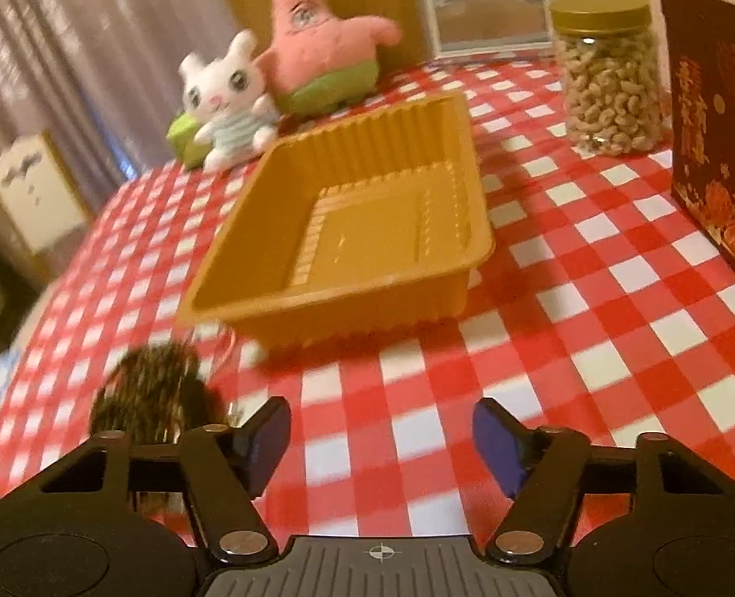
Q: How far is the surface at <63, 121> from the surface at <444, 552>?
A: 188.0 cm
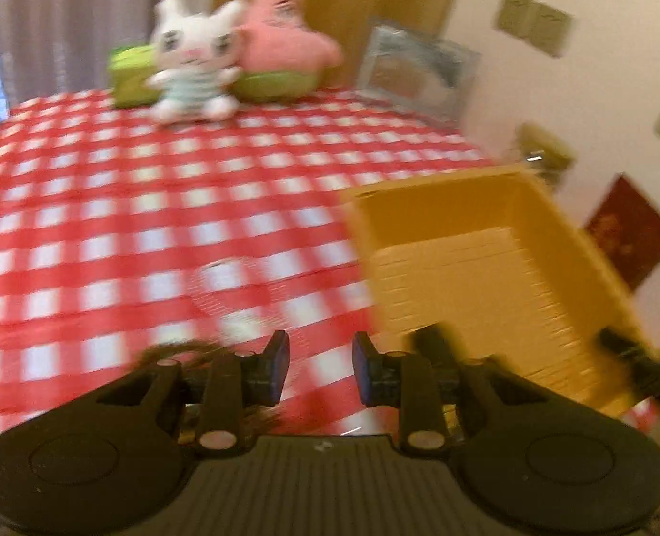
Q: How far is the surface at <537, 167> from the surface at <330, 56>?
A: 38.4 cm
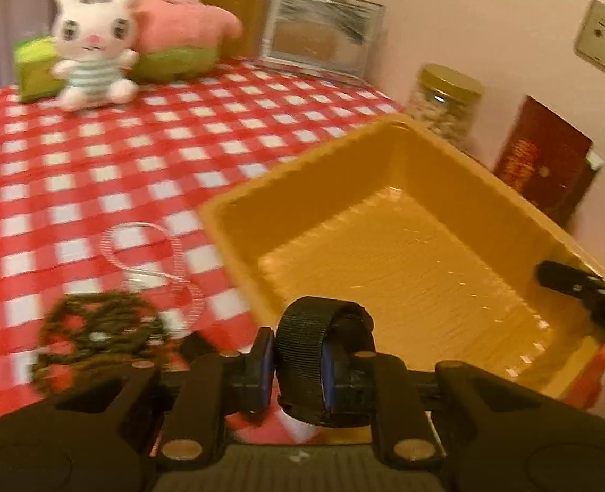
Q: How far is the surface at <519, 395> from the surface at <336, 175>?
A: 27.4 cm
